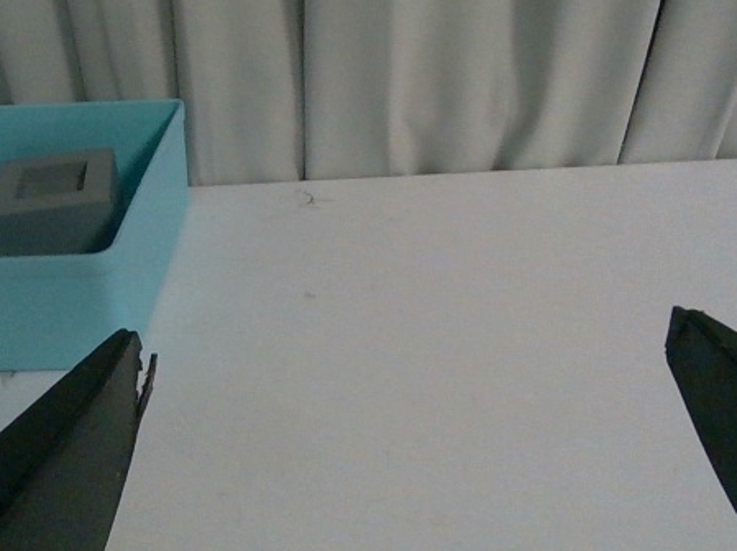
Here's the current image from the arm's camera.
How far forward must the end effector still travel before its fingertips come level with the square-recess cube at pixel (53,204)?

approximately 33.4 centimeters

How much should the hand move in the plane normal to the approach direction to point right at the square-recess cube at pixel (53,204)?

left by 21.0 centimeters, down by 18.1 centimeters

